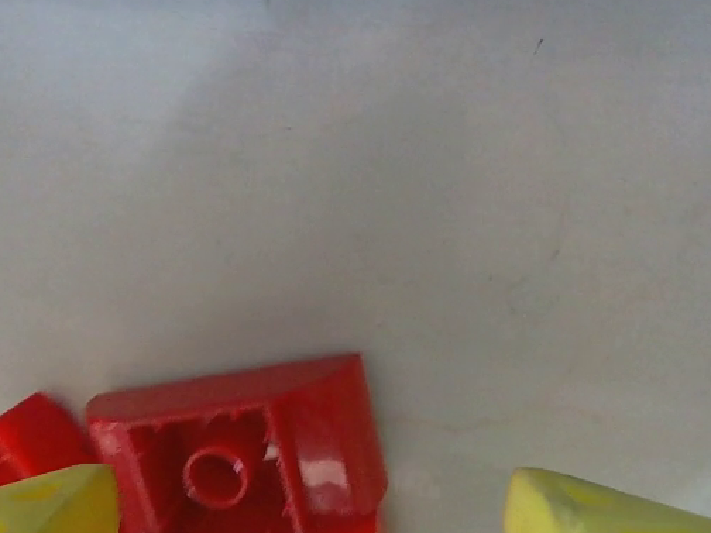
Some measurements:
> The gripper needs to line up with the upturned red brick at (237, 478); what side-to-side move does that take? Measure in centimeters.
Roughly 1.5 centimeters to the left.
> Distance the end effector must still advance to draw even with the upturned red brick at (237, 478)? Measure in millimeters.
15 millimeters ahead.
